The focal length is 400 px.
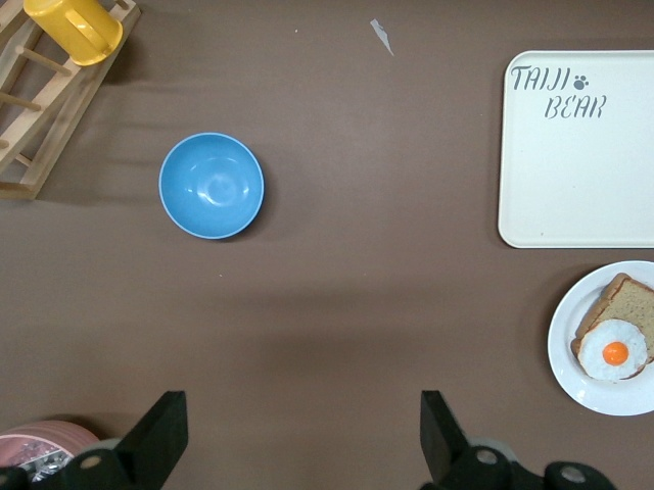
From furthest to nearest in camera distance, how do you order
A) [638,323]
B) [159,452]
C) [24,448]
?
[24,448]
[638,323]
[159,452]

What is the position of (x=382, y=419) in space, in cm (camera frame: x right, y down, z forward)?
(7.8, 25.3, 58.9)

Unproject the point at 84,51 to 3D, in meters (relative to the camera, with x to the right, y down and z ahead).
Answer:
(-0.290, -0.234, 0.462)

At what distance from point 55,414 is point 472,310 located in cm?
64.3

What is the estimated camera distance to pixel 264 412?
0.590m

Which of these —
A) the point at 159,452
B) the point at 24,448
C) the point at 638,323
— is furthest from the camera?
the point at 24,448

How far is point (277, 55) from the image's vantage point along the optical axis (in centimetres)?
53.8

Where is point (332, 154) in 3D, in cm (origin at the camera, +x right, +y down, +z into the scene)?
(0.3, -13.2, 55.1)

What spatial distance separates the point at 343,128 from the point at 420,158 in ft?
0.376

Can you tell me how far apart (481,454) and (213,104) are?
54.8 cm

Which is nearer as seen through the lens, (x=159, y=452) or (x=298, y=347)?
(x=159, y=452)

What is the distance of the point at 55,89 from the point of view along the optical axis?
492mm

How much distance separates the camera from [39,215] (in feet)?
1.848

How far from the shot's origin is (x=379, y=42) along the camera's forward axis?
0.535 m

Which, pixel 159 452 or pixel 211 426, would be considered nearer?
pixel 159 452

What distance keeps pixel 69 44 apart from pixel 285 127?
0.873 feet

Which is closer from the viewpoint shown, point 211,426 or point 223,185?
point 223,185

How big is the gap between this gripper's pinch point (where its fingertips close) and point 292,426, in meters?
0.476

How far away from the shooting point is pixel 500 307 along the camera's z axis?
1.873 ft

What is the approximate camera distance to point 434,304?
1.874ft

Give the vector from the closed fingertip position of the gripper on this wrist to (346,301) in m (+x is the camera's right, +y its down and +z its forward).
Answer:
(0.035, 0.013, 0.407)

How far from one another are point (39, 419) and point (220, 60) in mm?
595

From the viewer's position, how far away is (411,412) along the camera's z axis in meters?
0.588

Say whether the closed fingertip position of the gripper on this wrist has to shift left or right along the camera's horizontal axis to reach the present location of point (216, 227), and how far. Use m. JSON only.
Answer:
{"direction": "left", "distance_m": 0.146}

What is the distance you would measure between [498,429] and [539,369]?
0.109 metres

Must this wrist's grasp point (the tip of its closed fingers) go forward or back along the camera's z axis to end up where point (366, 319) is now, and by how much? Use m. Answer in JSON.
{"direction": "forward", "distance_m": 0.410}

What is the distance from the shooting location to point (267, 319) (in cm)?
57.5
